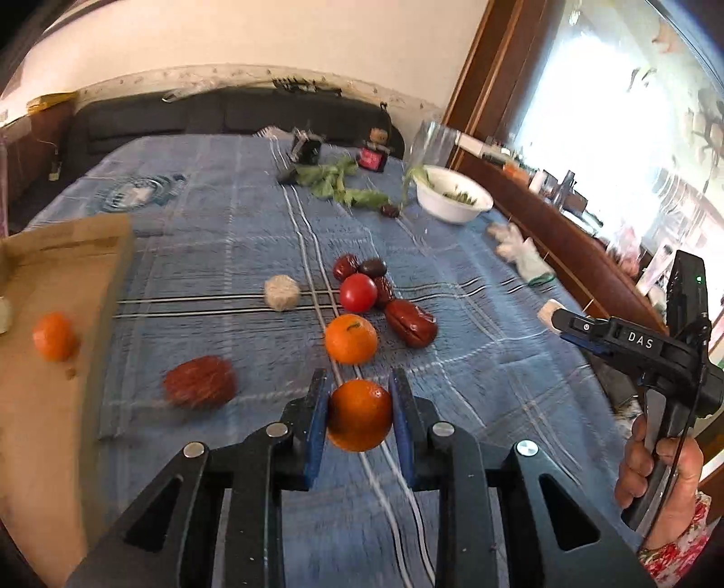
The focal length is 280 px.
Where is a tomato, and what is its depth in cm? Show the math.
Position in the image: (359, 293)
Edge pixels: (339, 294), (377, 294)
Size in the image = 377 - 339 = 38 px
Actual size: about 3.0 cm
Depth = focal length * actual size / size in the image = 280 * 3.0 / 38 = 22.1 cm
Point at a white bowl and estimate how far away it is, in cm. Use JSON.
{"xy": [453, 213], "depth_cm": 41.2}
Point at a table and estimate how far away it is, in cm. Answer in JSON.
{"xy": [217, 235], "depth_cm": 24.8}
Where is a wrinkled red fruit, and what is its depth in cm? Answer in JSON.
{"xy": [200, 382], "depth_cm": 12.6}
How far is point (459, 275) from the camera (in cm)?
31.8
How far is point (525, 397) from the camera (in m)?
0.207
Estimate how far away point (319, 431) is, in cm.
8.7
